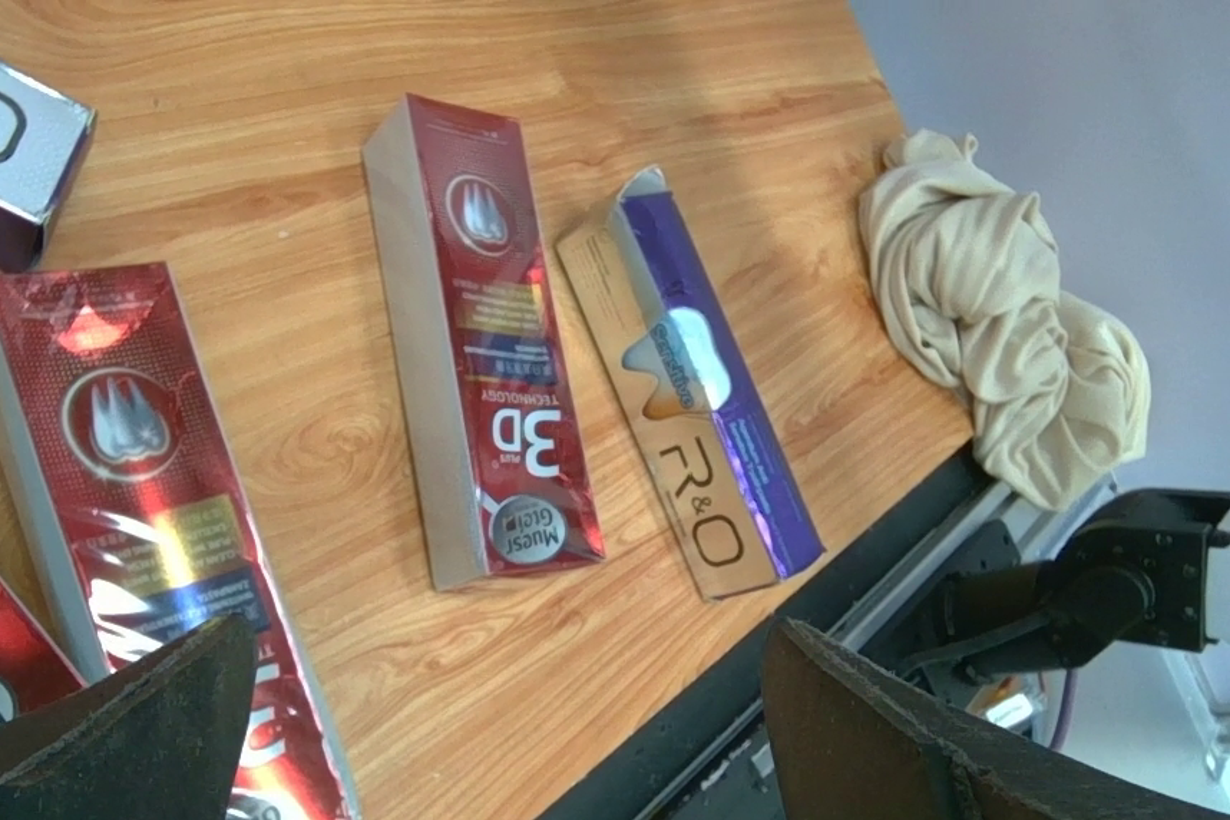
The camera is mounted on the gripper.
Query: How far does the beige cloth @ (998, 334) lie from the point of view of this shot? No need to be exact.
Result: 0.59 metres
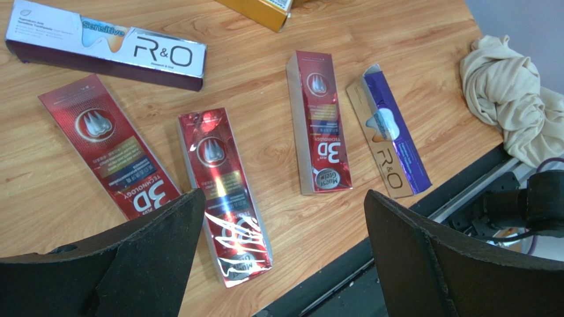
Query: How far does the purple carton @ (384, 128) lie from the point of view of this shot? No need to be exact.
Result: 0.41 metres
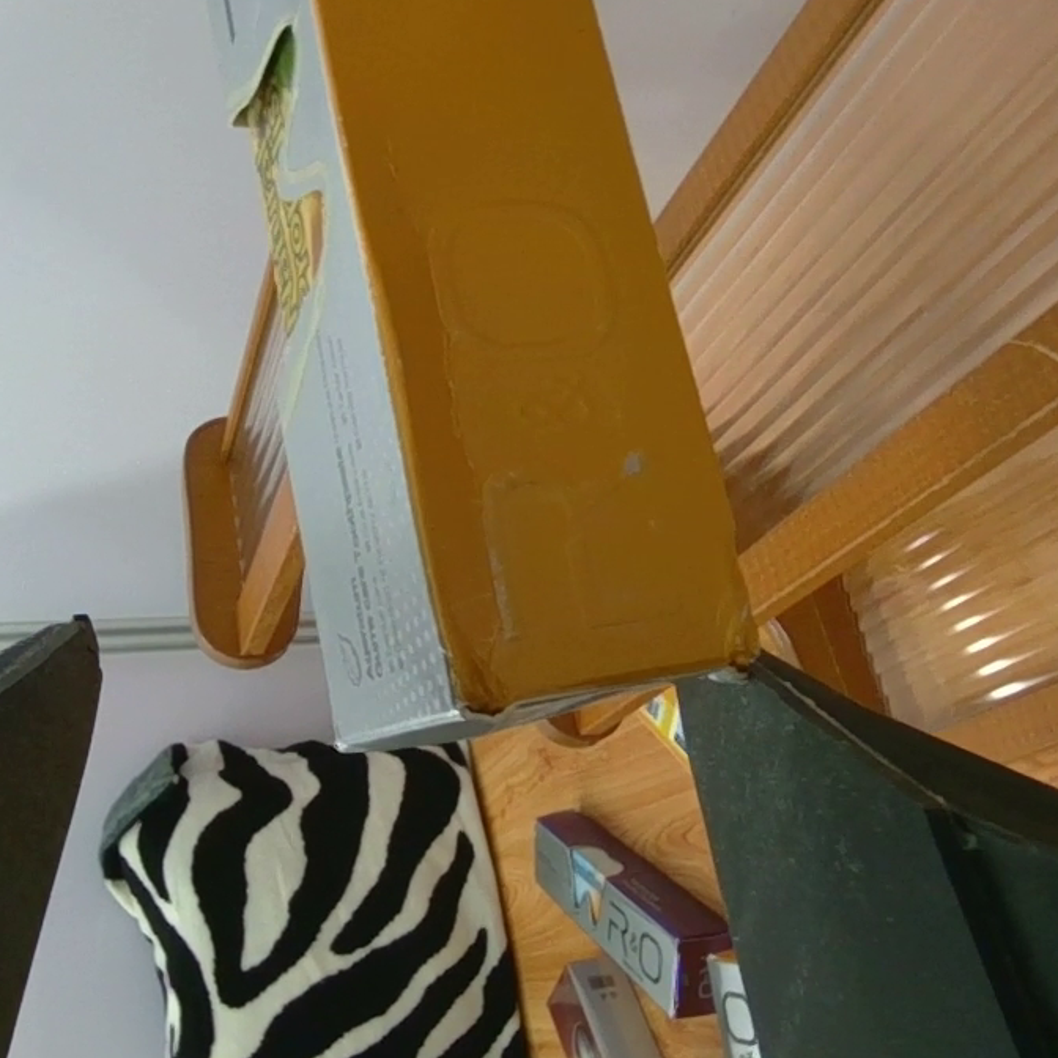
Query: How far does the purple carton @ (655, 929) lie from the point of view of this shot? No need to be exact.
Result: 0.58 metres
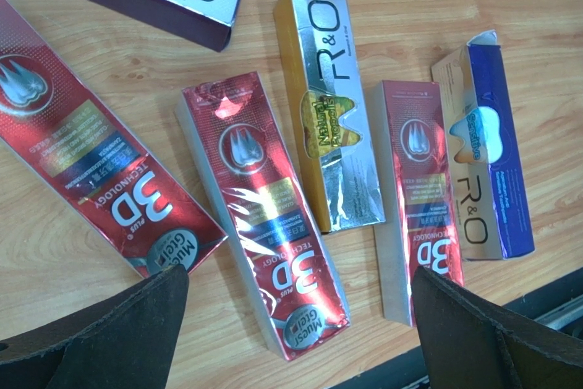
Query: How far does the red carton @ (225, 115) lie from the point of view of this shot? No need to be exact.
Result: 0.27 metres
